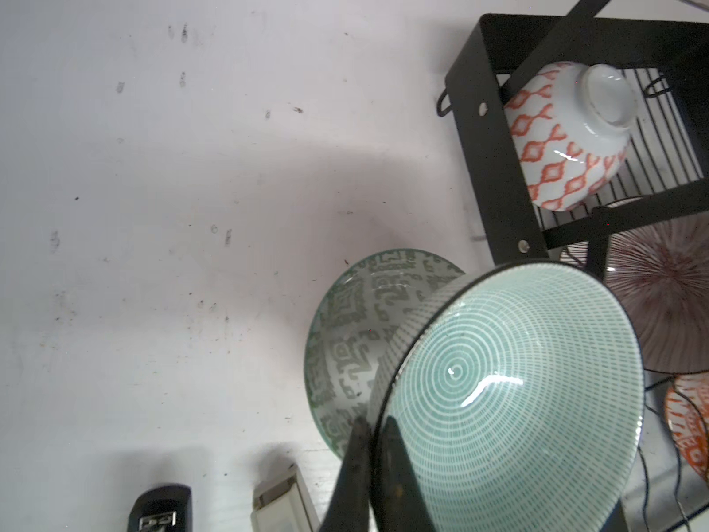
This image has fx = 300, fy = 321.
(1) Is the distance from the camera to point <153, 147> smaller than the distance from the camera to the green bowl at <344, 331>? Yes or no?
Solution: no
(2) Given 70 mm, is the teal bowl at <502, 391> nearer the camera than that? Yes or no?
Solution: no
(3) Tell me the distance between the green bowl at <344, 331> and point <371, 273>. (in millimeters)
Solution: 33
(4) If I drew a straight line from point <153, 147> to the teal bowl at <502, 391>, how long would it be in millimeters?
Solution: 261
